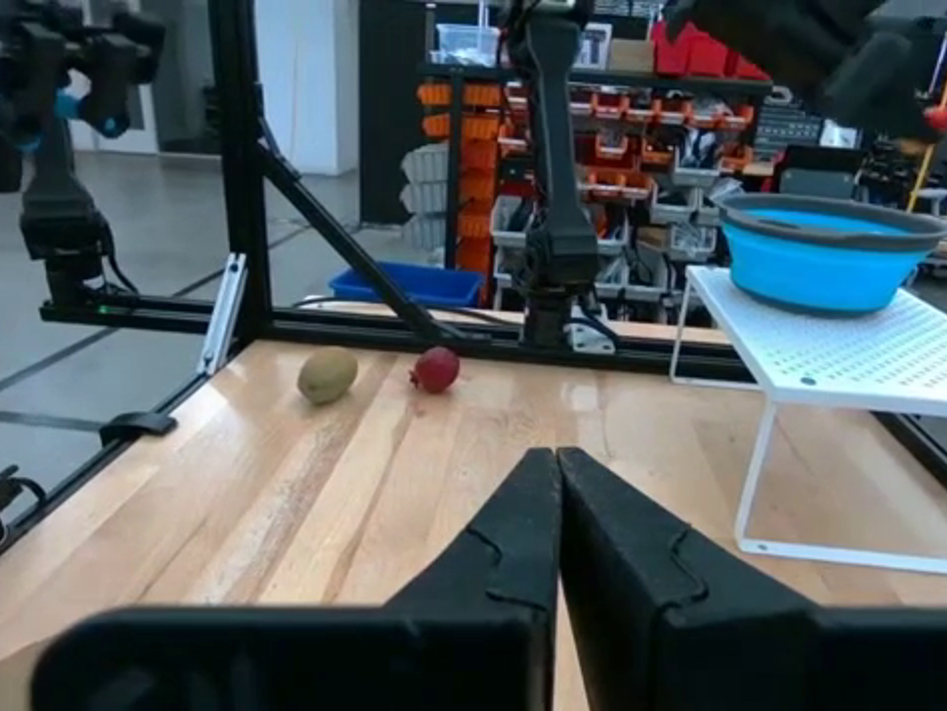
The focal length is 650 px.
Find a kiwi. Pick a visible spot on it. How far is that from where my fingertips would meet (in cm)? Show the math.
Where the fingertips would meet: pixel (550, 474), depth ≈ 10.9 cm
Kiwi: pixel (328, 372), depth ≈ 64.7 cm
Forward = object depth − fingertip depth = 64.7 − 10.9 = 53.8 cm
Right of the fingertips ≈ -17.0 cm
Down from the fingertips ≈ -1.0 cm
Distance = √(forward² + right² + down²) = √(53.8² + (-17.0)² + (-1.0)²) = 56.4 cm
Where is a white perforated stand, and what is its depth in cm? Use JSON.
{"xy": [900, 360], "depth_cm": 47.4}
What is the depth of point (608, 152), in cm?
233.8
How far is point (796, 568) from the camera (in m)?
0.462
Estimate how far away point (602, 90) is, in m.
2.273
